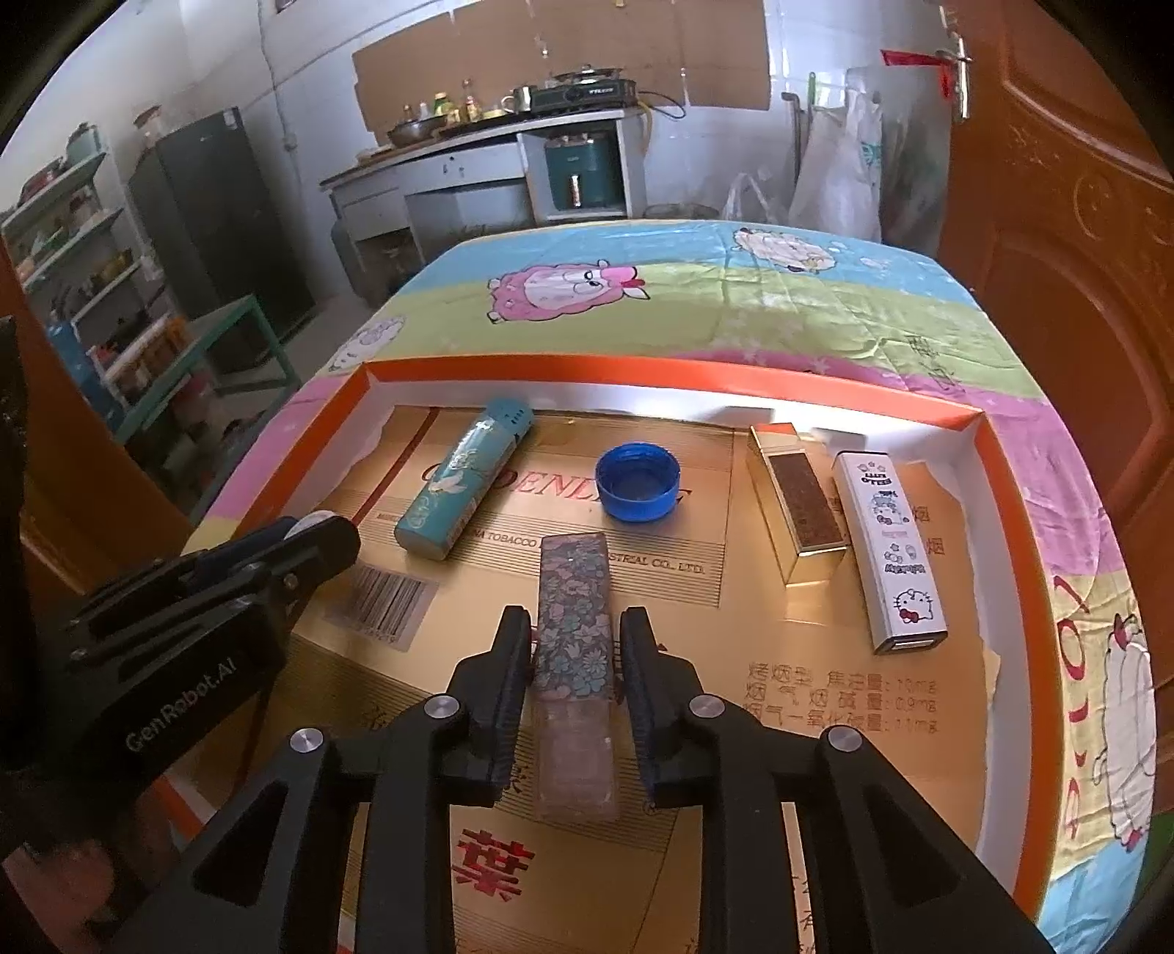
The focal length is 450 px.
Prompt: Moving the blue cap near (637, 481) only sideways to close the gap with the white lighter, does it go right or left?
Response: right

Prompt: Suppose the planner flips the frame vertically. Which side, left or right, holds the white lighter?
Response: right

